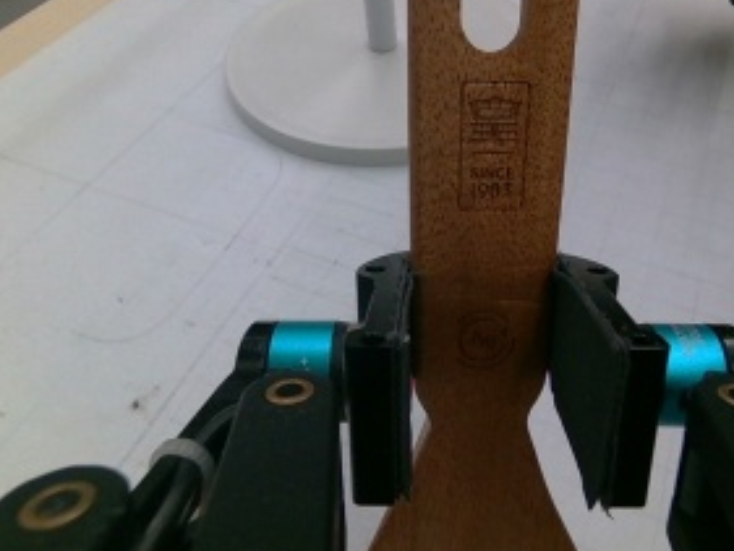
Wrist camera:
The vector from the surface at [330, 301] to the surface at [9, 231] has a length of 18 cm.
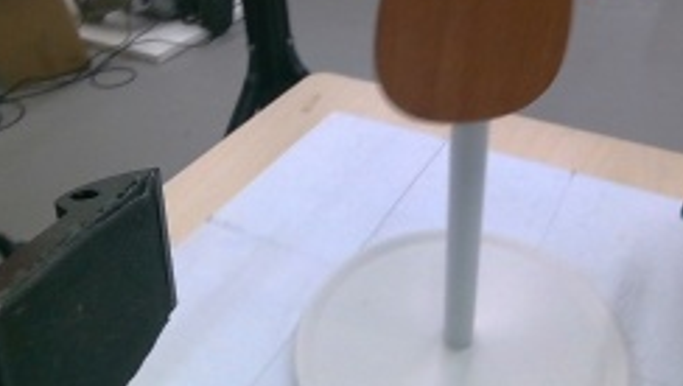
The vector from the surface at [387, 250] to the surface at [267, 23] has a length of 103 cm.
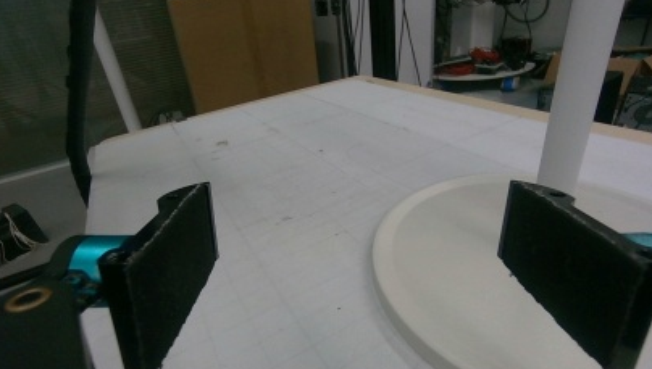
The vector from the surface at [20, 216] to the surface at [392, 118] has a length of 179 cm.
